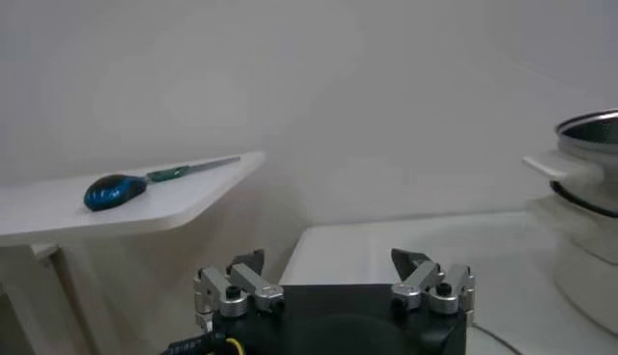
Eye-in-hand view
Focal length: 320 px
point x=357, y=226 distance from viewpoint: 28.5in.
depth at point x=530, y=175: 26.0in.
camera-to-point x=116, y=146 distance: 30.6in.
